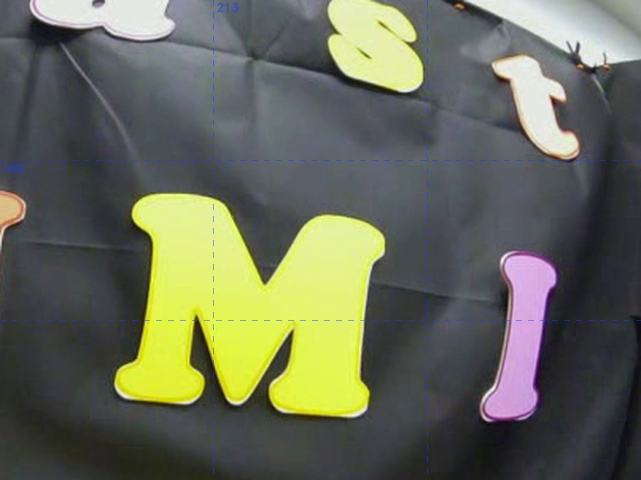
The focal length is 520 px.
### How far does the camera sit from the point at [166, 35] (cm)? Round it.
73 cm.

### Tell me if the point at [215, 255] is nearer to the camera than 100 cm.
Yes.

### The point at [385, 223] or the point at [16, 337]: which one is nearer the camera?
The point at [16, 337].

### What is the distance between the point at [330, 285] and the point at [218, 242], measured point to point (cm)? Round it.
16 cm.

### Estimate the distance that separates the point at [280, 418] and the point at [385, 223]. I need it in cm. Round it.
35 cm.

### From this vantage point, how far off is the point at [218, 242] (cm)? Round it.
65 cm.

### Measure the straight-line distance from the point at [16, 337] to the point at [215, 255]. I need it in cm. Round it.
28 cm.

